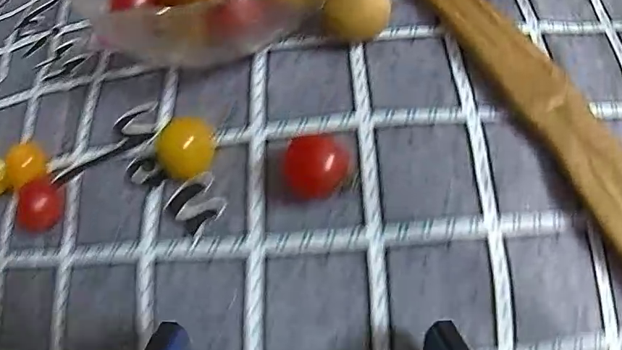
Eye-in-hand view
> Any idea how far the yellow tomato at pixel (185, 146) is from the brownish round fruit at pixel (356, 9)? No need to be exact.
approx. 8 centimetres
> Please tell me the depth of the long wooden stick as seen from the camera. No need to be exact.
approx. 14 centimetres
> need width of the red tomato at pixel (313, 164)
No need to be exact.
approx. 2 centimetres
